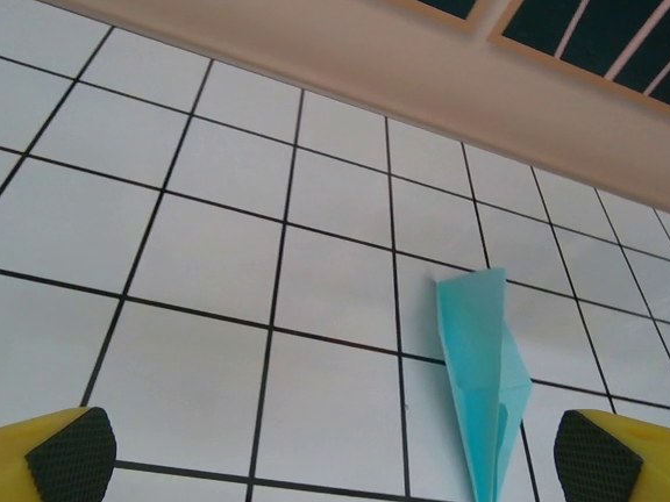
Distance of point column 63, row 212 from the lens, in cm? 31.9 centimeters.
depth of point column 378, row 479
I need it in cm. 28.3 centimeters.
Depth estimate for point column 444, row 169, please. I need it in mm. 511 millimeters.
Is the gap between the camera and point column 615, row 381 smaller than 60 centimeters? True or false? True.
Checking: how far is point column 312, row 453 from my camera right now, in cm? 27.9 centimeters.
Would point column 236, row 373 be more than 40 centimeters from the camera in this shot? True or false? False.
